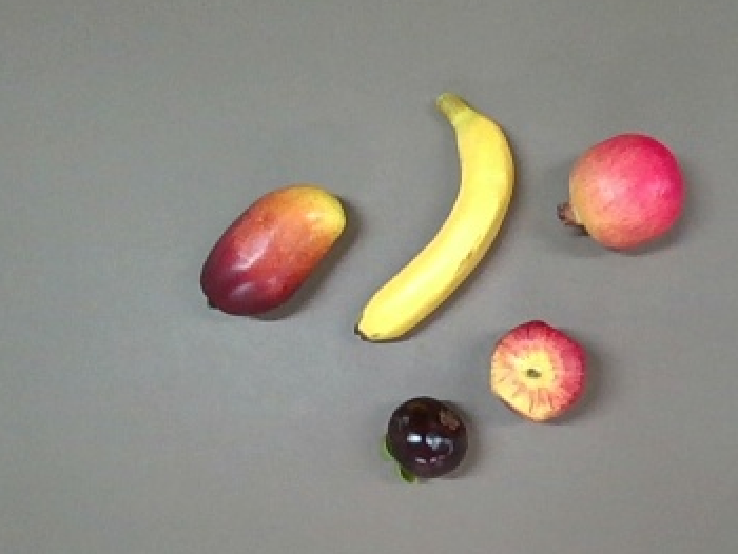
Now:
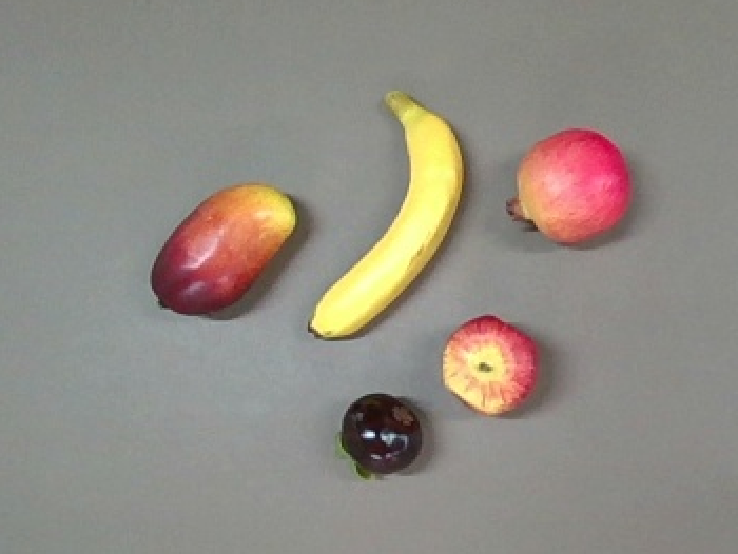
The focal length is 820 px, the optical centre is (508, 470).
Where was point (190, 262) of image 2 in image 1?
[240, 263]
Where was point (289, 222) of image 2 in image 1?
[339, 224]
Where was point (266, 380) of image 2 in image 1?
[312, 381]
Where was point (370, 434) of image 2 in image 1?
[415, 438]
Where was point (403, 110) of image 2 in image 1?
[455, 113]
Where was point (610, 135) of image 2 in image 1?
[664, 140]
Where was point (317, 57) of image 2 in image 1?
[369, 59]
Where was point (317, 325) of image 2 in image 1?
[364, 327]
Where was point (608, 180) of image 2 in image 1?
[662, 185]
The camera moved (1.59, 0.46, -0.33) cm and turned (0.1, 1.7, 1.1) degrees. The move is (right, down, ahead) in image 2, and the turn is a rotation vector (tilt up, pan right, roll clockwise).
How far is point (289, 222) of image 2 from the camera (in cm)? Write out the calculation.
In image 1: (339, 224)
Lens distortion: small
Without the rotation = (339, 224) rotated by (-0.1, -1.7, -1.1) degrees = (309, 227)
Disparity in x = 309 - 289 = 20 px
Pixels from centre = 309 - 508 = -199 px
Depth = (focal length × move right - pixels from centre × move ahead) / disparity = (820 × 1.59 - (-199) × (-0.33)) / 20 = (1303.8 - 65.67) / 20 = 1238.13 / 20 = 61.9 cm
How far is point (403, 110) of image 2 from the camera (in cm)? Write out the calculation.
In image 1: (455, 113)
Lens distortion: small
Without the rotation = (455, 113) rotated by (-0.1, -1.7, -1.1) degrees = (424, 115)
Disparity in x = 424 - 403 = 21 px
Pixels from centre = 424 - 508 = -84 px
Depth = (focal length × move right - pixels from centre × move ahead) / disparity = (820 × 1.59 - (-84) × (-0.33)) / 21 = (1303.8 - 27.72) / 21 = 1276.08 / 21 = 60.8 cm
